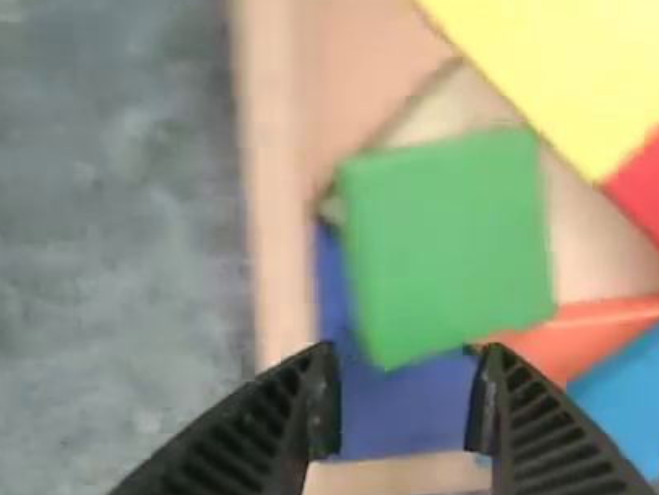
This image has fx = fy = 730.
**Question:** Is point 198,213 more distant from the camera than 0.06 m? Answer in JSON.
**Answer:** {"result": true}

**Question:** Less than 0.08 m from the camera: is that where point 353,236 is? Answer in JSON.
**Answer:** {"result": false}

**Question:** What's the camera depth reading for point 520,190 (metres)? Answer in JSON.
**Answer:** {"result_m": 0.125}

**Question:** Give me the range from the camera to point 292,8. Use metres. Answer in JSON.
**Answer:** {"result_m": 0.117}

